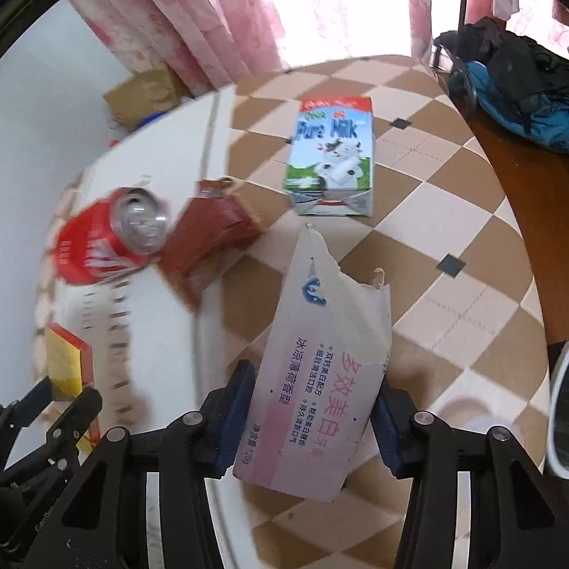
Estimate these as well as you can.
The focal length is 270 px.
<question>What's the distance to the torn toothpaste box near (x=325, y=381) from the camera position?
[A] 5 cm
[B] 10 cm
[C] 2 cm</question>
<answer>[B]</answer>
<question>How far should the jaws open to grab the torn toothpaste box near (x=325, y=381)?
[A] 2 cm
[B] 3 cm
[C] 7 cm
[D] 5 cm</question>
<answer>[D]</answer>
